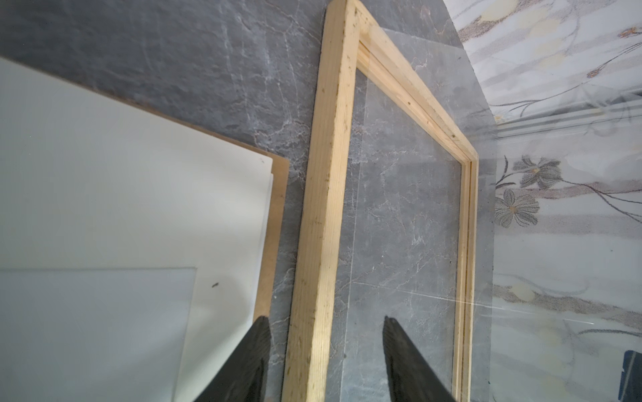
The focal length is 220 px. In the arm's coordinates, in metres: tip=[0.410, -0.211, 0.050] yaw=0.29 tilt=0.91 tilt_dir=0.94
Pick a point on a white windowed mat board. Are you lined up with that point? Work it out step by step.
White windowed mat board: pixel (139, 174)
Going straight down, the gripper lands at: (274, 301)
Error right in the picture ≈ -0.058 m
Error up in the picture ≈ 0.059 m
Picture right, in the arm's axes = (cos(yaw), sin(yaw)) = (cos(0.29), sin(0.29)) = (0.958, 0.286)
Picture up, in the arm's axes = (-sin(yaw), cos(yaw)) = (-0.286, 0.958)
Move = error right × picture right + error up × picture up = -0.058 × (0.958, 0.286) + 0.059 × (-0.286, 0.958) = (-0.072, 0.040) m
Target = tip + move = (0.410, -0.211) + (-0.072, 0.040) = (0.338, -0.171) m
Length of the move = √((-0.072)² + 0.040²) = 0.082 m
Lined up (within 0.02 m)? 0.082 ≥ 0.02, so no
